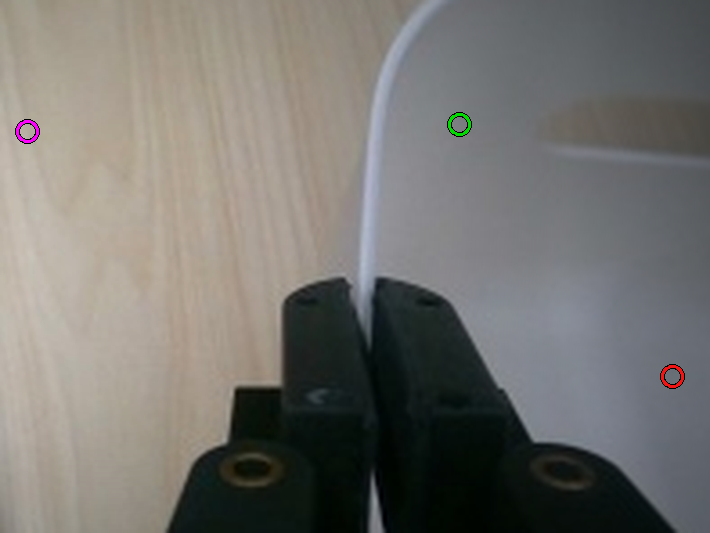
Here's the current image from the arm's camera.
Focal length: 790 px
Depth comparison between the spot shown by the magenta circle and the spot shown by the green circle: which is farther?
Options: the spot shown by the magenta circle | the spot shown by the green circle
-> the spot shown by the magenta circle
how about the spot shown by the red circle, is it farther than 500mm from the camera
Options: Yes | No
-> No
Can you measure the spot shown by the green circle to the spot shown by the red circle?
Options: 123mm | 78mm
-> 123mm
